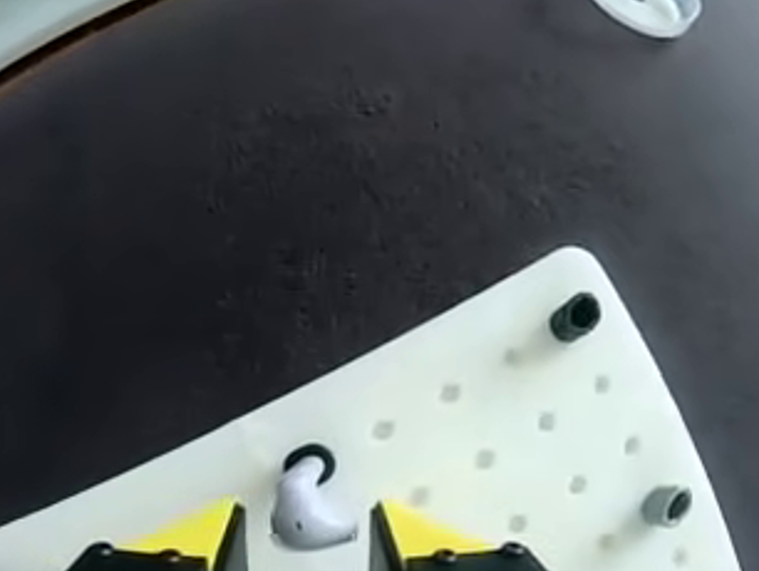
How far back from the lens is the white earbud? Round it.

10 cm

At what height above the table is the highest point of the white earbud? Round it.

4 cm

